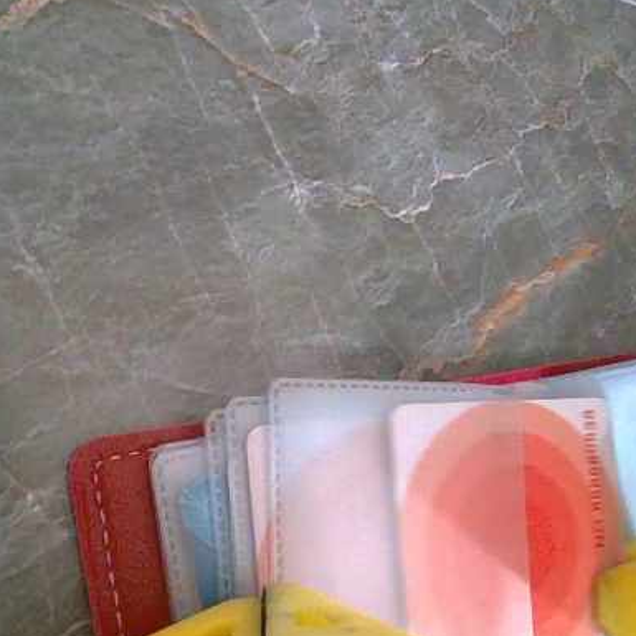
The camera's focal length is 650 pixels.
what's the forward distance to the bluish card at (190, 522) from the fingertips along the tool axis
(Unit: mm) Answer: About 10 mm.
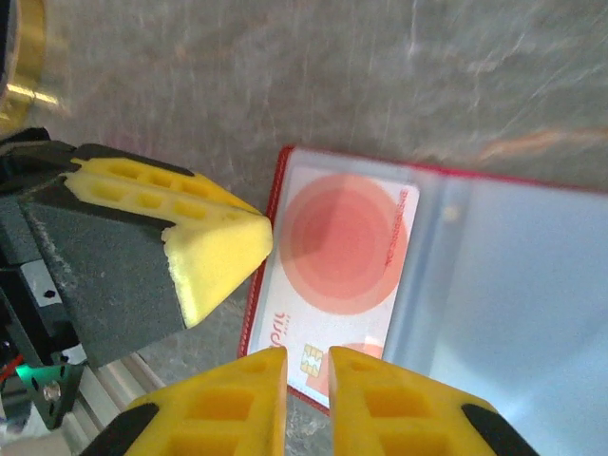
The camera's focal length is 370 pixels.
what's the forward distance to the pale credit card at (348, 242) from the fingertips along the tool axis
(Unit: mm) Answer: About 57 mm.
